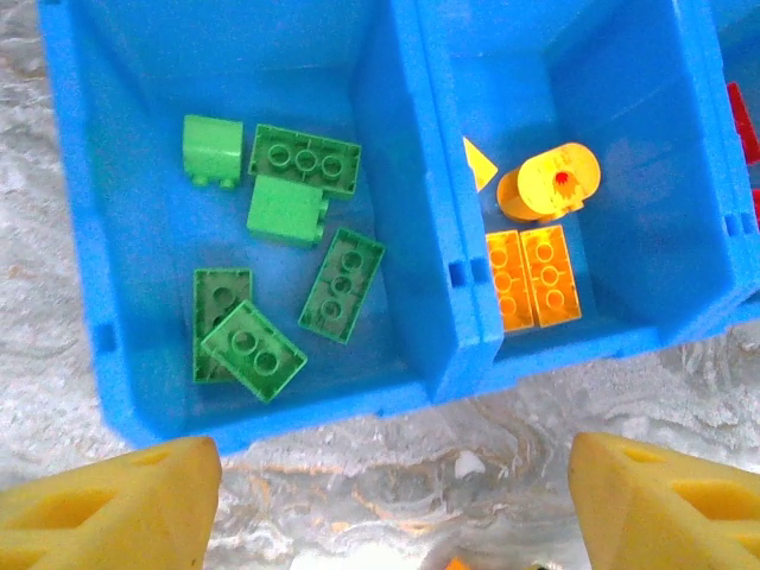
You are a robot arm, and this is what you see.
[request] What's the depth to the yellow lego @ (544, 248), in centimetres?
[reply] 31.2 cm
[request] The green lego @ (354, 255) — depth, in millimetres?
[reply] 290 mm
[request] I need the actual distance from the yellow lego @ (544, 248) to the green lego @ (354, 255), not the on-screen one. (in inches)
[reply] 5.0 in
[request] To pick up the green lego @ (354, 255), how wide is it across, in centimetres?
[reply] 3.1 cm
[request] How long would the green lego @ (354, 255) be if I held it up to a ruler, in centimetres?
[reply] 6.5 cm
